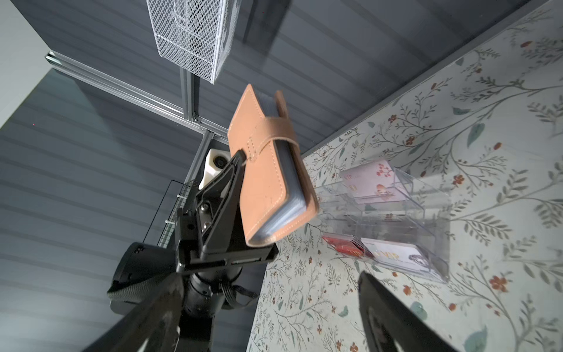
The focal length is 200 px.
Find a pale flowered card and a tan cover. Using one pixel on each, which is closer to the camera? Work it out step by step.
Pale flowered card: pixel (373, 182), depth: about 26.8 cm
Tan cover: pixel (264, 177), depth: about 13.1 cm
Compare the depths: 13.1 < 26.8
Answer: tan cover
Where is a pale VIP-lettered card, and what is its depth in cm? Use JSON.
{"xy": [393, 253], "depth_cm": 26.9}
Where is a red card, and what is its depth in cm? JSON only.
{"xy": [341, 245], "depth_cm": 36.5}
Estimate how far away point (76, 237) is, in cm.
60.7
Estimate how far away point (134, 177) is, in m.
0.691
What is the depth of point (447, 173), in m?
0.273
